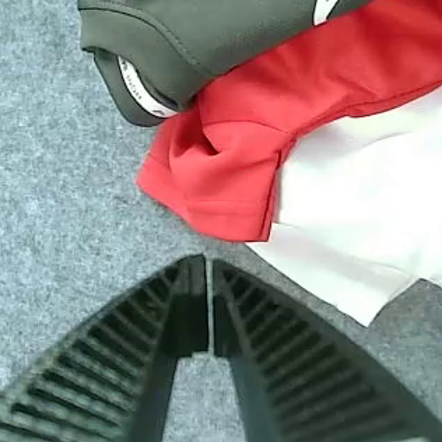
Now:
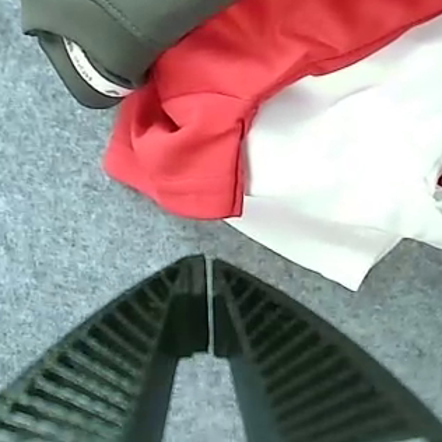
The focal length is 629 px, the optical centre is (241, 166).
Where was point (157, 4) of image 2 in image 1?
[213, 36]
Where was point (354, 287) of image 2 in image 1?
[365, 323]
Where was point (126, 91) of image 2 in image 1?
[171, 113]
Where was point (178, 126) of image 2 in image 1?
[217, 150]
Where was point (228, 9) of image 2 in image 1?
[278, 47]
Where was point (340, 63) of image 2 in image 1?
[377, 108]
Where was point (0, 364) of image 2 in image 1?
[12, 361]
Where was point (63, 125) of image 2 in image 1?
[103, 138]
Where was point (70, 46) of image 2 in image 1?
[124, 65]
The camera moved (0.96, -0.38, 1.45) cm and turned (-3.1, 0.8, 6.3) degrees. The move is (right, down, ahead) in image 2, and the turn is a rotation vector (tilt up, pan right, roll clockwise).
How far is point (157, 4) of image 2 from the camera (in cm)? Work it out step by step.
In image 1: (213, 36)
Lens distortion: small
With the camera's turn undone = (213, 36) rotated by (3.1, -0.8, -6.3) degrees = (188, 4)
Parallax in x = 188 - 157 = 31 px
Pixels from centre = 188 - 241 = -53 px
Depth = (focal length × move right - pixels from centre × move ahead) / parallax = (629 × 0.96 - (-53) × 1.45) / 31 = (603.84 - (-76.85)) / 31 = 680.69 / 31 = 22.0 cm
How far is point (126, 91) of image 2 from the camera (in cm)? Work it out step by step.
In image 1: (171, 113)
Lens distortion: small
With the camera's turn undone = (171, 113) rotated by (3.1, -0.8, -6.3) degrees = (154, 87)
Parallax in x = 154 - 126 = 28 px
Pixels from centre = 154 - 241 = -87 px
Depth = (focal length × move right - pixels from centre × move ahead) / parallax = (629 × 0.96 - (-87) × 1.45) / 28 = (603.84 - (-126.15)) / 28 = 729.99 / 28 = 26.1 cm
